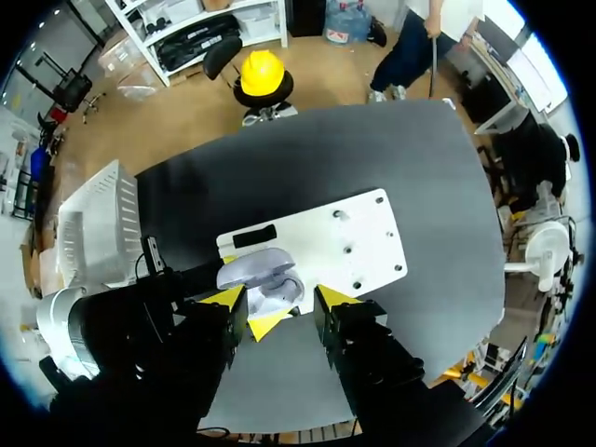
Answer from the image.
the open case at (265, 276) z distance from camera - 0.109 m
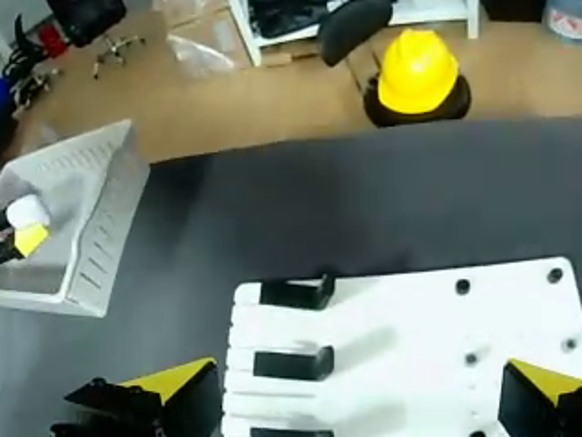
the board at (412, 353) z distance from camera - 0.273 m
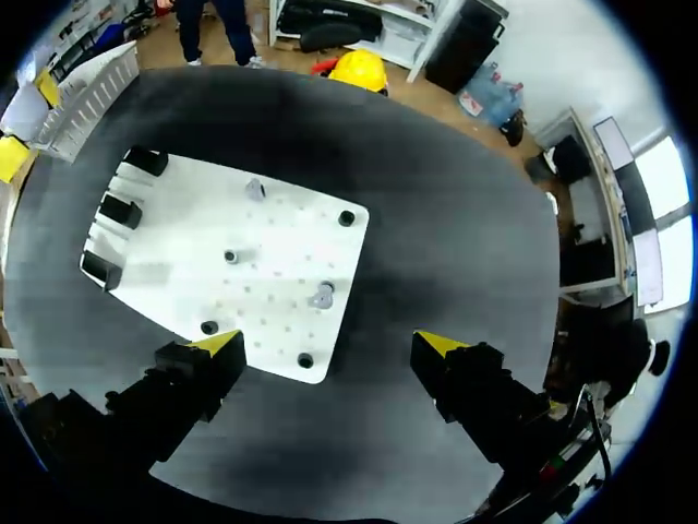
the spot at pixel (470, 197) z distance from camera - 0.246 m
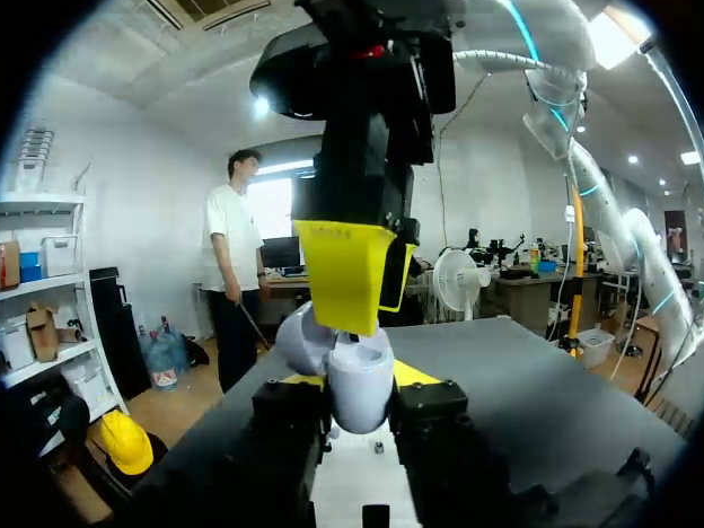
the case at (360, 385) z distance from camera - 0.079 m
